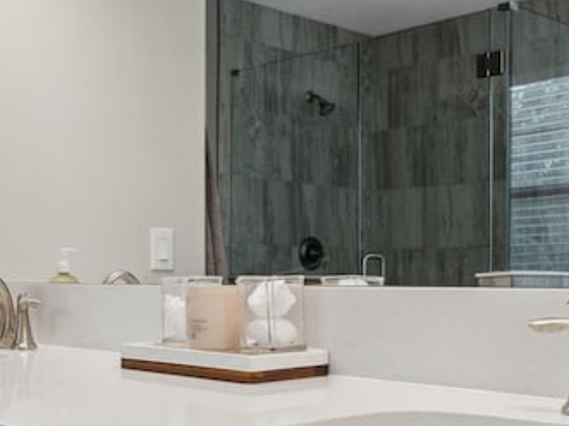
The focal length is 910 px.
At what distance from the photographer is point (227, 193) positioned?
1.55 m

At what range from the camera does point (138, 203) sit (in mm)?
1865

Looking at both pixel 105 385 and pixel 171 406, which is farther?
pixel 105 385

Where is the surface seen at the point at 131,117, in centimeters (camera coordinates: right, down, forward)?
(-32, -20, 192)

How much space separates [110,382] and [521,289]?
0.58m

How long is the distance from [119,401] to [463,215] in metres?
0.49

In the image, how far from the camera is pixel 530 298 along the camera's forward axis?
43.7 inches

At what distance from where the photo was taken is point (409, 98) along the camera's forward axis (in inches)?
48.2

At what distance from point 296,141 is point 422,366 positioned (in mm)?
401

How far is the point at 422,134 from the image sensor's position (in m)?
1.21

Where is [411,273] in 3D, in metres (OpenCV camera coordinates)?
(0.17, 0.08, 1.23)

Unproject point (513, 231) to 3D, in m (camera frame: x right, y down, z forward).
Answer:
(0.28, 0.02, 1.13)

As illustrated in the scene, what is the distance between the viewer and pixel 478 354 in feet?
3.81

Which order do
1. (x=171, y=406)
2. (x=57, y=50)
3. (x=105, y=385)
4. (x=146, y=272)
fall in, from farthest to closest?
(x=57, y=50) > (x=146, y=272) > (x=105, y=385) > (x=171, y=406)

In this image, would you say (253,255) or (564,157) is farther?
(253,255)

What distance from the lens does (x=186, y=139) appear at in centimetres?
171

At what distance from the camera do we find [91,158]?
78.0 inches

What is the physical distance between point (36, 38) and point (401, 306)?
1261 millimetres

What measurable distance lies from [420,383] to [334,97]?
425 mm

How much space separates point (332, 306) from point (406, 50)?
1.25ft

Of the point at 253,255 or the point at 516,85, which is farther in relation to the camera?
the point at 253,255

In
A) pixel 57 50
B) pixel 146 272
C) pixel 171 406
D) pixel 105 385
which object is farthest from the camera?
pixel 57 50

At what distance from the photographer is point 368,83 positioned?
127cm
